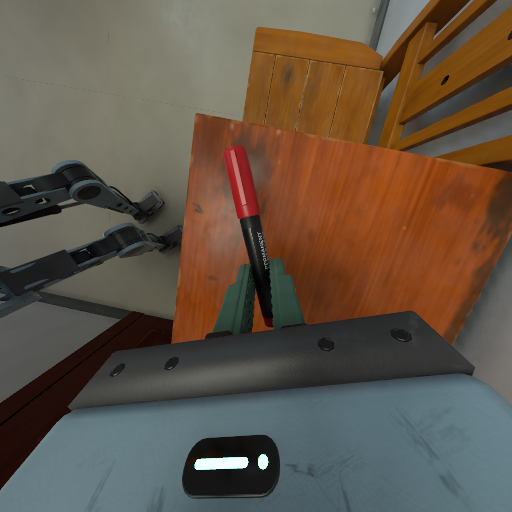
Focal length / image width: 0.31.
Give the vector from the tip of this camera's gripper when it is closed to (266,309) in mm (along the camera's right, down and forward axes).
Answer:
(3, 30, -7)

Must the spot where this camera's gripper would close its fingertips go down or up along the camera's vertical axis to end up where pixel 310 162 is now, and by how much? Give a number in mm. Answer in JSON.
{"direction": "up", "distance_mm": 118}

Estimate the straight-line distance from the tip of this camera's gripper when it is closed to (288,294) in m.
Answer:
0.055

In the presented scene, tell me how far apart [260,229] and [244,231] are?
0.012m

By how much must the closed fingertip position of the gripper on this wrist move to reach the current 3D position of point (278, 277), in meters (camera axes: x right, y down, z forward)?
(0.009, 0.001, -0.035)

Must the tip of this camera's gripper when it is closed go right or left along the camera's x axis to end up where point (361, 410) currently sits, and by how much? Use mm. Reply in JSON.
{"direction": "right", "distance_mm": 16}

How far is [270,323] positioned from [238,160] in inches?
4.93

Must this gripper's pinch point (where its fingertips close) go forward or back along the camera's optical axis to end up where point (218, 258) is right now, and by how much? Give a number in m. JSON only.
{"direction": "forward", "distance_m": 0.084}

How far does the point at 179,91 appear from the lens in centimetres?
88.5

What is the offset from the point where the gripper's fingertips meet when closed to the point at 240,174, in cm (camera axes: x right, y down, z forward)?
(-1.6, -6.7, -3.2)

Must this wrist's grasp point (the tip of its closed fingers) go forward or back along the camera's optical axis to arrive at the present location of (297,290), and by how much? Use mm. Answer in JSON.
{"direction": "forward", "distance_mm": 85}

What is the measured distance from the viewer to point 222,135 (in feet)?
0.669

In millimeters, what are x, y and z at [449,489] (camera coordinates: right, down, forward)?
(29, 35, 27)

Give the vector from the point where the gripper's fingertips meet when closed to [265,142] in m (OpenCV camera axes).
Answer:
(0.005, -0.140, 0.050)

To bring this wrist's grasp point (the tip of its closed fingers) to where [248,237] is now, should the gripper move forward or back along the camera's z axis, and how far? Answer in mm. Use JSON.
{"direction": "back", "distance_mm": 19}

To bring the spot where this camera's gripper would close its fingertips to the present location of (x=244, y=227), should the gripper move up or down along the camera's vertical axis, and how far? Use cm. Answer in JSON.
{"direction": "up", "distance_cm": 3.4}

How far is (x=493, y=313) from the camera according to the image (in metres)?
0.215

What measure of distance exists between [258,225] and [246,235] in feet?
0.038

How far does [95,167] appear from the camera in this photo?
0.999 m

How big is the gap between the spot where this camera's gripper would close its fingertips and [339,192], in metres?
0.136
